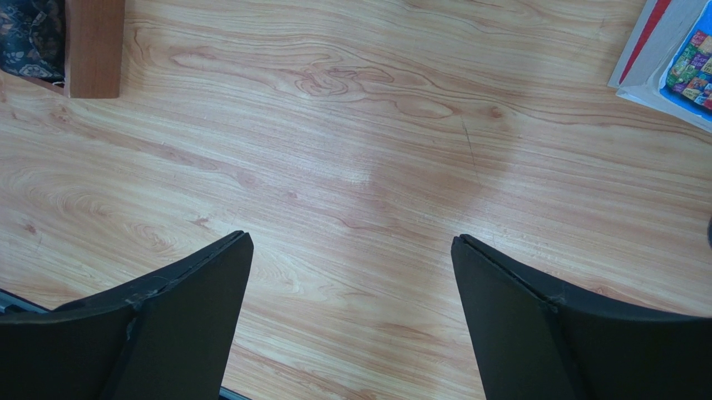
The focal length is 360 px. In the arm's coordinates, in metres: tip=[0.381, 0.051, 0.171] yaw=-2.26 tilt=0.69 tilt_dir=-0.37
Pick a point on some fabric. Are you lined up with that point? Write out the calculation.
Fabric: pixel (30, 17)
Going straight down, the gripper lands at: (402, 177)
Gap right in the image ~ -0.284 m
Gap up in the image ~ 0.130 m
Image right, in the arm's axes = (cos(yaw), sin(yaw)) = (cos(-2.26), sin(-2.26)) = (-0.636, -0.772)
Image up, in the arm's axes = (-sin(yaw), cos(yaw)) = (0.772, -0.636)
Move = gap right * image right + gap up * image up = -0.284 * (-0.636, -0.772) + 0.130 * (0.772, -0.636) = (0.281, 0.137) m
New position = tip + move = (0.381, 0.051) + (0.281, 0.137) = (0.662, 0.188) m
Distance to move = sqrt(0.281**2 + 0.137**2) = 0.313 m
Lined up (within 0.02 m)? 0.313 >= 0.02, so no
